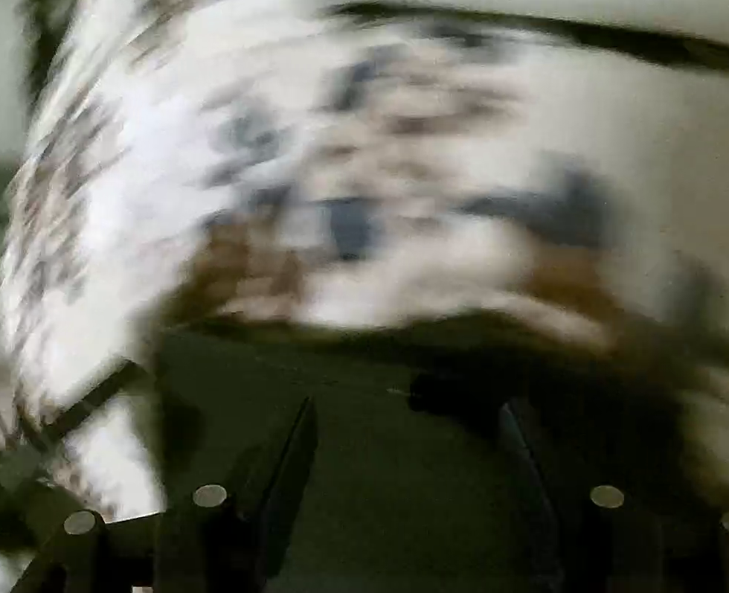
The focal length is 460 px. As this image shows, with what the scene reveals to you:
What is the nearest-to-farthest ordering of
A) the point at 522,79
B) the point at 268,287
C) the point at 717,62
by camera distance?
the point at 717,62 < the point at 522,79 < the point at 268,287

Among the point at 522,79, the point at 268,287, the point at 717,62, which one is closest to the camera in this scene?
the point at 717,62

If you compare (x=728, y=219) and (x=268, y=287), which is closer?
(x=728, y=219)

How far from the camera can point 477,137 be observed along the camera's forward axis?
0.725 feet

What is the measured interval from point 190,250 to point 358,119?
0.554 ft

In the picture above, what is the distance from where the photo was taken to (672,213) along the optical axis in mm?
164

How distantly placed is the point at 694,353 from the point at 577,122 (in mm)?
121

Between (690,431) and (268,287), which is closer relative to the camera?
(690,431)

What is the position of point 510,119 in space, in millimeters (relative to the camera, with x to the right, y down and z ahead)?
(73, -90, 212)

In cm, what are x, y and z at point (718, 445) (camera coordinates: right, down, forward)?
(15.1, 6.6, 14.6)

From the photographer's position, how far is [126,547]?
0.224ft

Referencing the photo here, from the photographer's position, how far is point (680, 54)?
6.24 inches

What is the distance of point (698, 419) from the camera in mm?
152

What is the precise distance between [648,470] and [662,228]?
10.7 centimetres

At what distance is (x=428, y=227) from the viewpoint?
0.23 metres

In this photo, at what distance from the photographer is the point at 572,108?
19.3cm

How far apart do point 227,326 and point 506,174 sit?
20.4 centimetres

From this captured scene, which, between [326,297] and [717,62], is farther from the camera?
[326,297]

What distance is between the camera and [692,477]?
150mm

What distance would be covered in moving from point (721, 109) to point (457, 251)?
15.1 centimetres

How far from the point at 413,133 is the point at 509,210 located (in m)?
0.07

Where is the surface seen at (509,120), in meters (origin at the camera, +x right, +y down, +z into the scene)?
(0.072, -0.090, 0.212)

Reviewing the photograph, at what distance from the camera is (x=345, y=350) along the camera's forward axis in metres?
0.25
